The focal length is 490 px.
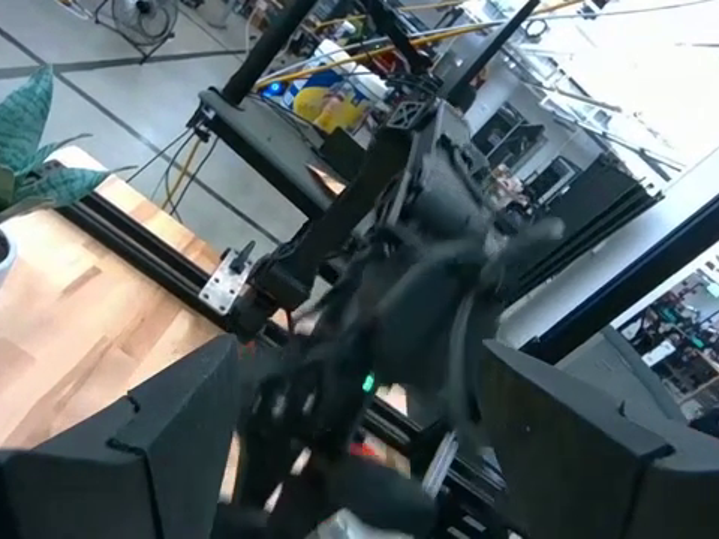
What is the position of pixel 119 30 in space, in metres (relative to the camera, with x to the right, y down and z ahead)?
(-1.788, -1.779, 3.459)

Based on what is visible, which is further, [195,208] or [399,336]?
[195,208]

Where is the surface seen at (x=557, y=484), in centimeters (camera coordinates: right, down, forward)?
(3.1, 3.4, 7.8)

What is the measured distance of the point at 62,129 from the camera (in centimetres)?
225.5

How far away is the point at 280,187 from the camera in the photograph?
1018 millimetres

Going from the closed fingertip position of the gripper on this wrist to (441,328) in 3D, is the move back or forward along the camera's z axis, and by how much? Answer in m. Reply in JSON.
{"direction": "forward", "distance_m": 0.134}

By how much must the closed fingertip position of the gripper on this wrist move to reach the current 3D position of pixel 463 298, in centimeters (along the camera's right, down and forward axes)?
(5.1, -0.6, 13.9)

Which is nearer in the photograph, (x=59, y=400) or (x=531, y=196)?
(x=59, y=400)

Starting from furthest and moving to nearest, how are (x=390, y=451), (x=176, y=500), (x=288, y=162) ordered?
(x=288, y=162) > (x=390, y=451) > (x=176, y=500)

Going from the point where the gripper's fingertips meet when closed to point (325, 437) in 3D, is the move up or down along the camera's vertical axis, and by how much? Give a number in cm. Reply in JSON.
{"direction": "down", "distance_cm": 7.9}

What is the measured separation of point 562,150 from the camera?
4424 mm

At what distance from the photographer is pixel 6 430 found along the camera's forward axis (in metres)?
0.41

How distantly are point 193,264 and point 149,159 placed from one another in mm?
2147

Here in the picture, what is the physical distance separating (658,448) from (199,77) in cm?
452.3

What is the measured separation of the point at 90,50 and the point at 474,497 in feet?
11.41

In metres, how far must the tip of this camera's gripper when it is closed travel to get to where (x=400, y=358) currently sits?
0.14

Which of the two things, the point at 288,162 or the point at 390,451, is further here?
the point at 288,162

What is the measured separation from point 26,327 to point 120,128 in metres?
2.50

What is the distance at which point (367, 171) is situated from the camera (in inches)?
22.40

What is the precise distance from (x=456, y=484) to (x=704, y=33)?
14.379 ft

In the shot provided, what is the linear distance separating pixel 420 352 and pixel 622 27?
189.51 inches

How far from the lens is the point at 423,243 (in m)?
0.31

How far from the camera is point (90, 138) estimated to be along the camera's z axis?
235.8cm

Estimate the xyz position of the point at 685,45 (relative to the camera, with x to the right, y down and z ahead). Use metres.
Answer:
(2.468, -1.706, 3.901)

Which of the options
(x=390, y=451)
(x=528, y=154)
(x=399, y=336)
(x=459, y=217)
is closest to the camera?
(x=399, y=336)

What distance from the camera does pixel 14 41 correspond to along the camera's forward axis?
2.50 m

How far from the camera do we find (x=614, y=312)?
62.6 cm
